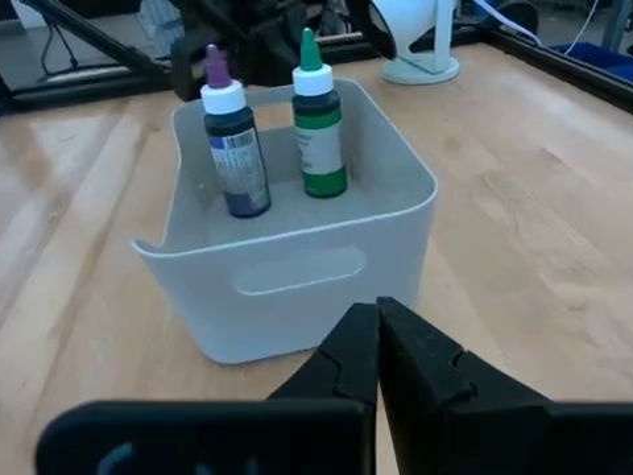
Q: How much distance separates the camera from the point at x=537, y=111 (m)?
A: about 0.439 m
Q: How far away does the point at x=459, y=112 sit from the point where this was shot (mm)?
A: about 458 mm
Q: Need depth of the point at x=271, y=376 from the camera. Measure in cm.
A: about 22.0 cm
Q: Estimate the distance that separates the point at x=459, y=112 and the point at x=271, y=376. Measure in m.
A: about 0.362 m
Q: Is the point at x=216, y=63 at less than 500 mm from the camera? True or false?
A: true
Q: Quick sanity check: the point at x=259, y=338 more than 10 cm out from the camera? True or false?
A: true
